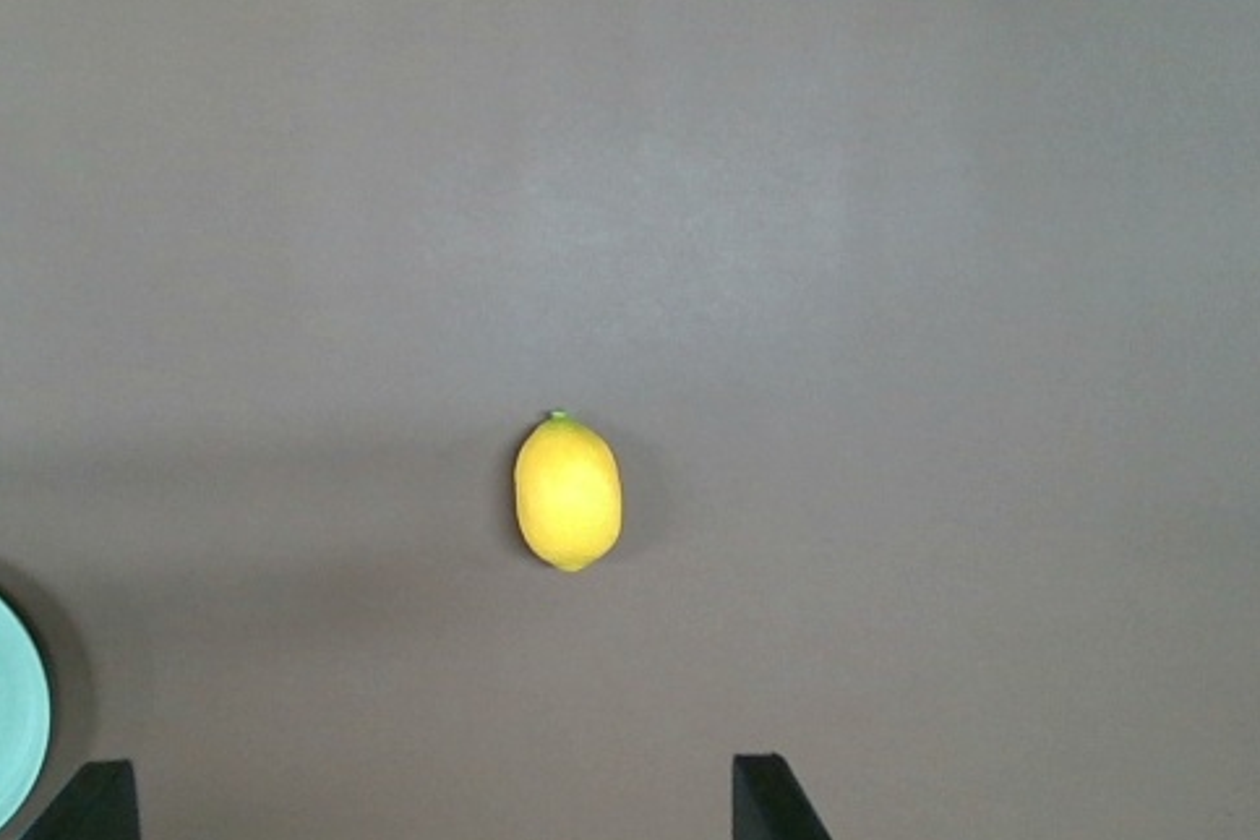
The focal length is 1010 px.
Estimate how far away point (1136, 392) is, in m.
0.619
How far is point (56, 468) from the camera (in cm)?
61.4
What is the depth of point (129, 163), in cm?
59.9
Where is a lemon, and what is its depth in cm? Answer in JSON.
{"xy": [564, 463], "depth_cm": 57.2}
